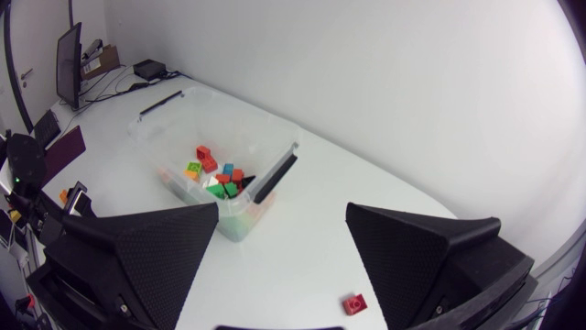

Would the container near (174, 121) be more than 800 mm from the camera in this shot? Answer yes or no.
no
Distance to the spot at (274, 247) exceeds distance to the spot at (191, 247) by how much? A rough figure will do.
282 mm
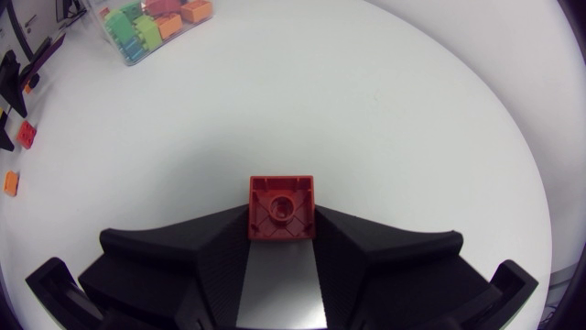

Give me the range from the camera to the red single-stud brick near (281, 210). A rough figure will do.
106 mm
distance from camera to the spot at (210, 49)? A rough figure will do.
188 mm
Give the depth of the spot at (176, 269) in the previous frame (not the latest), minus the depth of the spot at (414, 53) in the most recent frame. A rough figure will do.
-147 mm
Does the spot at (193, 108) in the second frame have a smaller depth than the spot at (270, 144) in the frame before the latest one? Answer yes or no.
yes
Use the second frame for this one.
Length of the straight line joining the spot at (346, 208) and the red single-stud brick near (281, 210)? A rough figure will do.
41 mm
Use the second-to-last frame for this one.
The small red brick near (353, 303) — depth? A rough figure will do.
269 mm
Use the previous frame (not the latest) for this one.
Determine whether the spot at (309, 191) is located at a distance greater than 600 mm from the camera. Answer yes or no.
no
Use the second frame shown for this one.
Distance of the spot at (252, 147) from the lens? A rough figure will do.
136 mm
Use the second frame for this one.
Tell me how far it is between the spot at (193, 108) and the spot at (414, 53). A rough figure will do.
269 mm
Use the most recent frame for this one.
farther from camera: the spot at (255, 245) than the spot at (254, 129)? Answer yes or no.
no
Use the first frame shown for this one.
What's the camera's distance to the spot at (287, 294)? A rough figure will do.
296 mm
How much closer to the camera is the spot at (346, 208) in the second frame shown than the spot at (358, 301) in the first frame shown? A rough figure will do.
156 mm
